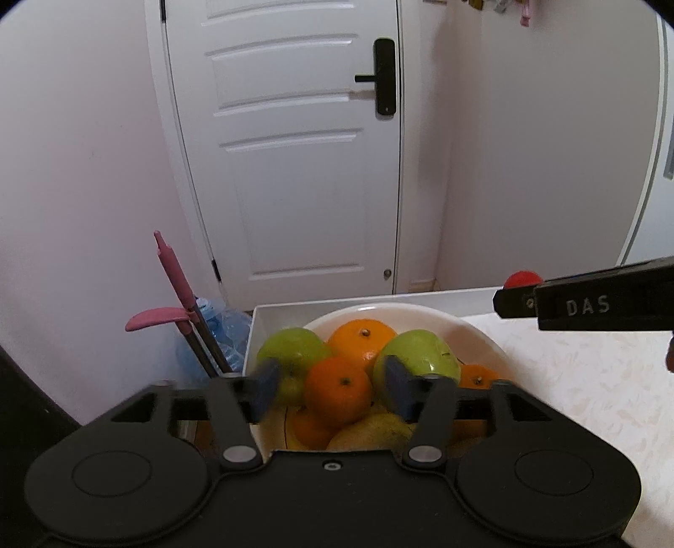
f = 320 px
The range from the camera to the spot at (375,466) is 5.9 cm.
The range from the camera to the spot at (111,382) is 63.4 cm.
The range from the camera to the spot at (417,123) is 94.4 cm.
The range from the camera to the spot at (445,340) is 25.2 cm.
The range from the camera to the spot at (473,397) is 9.1 cm.
